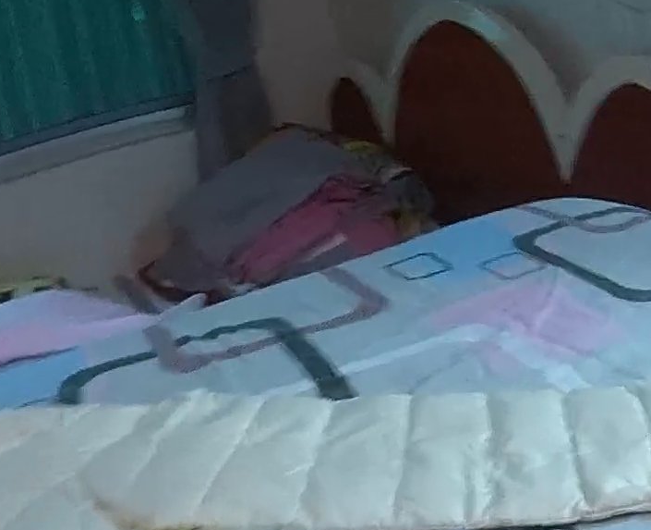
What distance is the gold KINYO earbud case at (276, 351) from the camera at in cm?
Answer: I can't answer that: there isn't a gold KINYO earbud case in the photo.
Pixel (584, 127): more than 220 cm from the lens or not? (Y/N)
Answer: N
